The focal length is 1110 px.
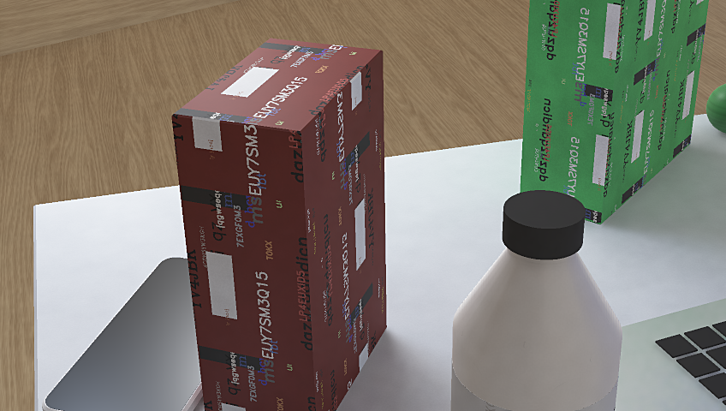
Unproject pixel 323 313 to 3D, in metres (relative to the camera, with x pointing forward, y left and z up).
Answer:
(0.537, 0.019, -0.052)

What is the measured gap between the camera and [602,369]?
0.413 metres

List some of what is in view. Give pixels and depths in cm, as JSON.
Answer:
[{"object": "box", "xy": [285, 224], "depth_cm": 50.2}]

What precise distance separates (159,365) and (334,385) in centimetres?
10.2

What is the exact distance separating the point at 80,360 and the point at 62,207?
0.202 metres

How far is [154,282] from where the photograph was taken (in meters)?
0.679

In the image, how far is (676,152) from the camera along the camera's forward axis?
2.732ft

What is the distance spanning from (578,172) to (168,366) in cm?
30.5

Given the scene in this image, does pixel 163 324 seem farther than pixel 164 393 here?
Yes

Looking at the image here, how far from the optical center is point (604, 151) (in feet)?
2.366

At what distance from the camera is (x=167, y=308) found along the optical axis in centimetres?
65.3

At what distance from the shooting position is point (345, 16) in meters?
3.331

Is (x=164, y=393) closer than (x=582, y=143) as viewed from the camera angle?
Yes

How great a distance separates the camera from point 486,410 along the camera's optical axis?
42.2 cm

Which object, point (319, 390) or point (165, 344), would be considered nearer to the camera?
point (319, 390)

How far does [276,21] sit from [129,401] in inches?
110.47

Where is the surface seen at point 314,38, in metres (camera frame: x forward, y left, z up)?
(3.164, 0.138, 0.475)

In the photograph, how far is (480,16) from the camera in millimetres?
3304
